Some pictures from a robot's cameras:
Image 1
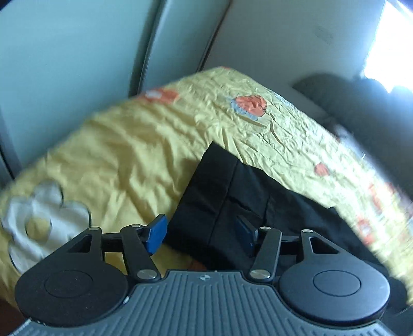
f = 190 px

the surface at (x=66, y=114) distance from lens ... 57 centimeters
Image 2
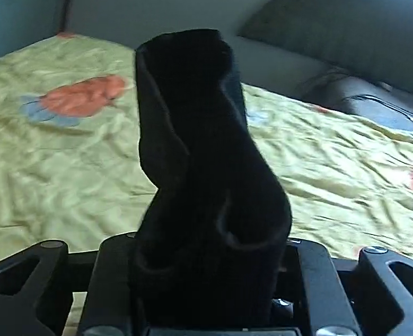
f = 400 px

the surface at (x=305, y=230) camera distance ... 44 centimeters
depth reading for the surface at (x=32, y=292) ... 7 centimeters
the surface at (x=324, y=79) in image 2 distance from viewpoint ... 144 centimeters
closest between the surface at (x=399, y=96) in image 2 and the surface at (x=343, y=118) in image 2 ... the surface at (x=343, y=118) in image 2
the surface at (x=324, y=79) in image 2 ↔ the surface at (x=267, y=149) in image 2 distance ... 97 centimeters
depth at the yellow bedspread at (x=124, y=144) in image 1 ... 23 centimeters
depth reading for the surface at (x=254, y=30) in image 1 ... 114 centimeters
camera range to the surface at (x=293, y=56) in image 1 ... 115 centimeters
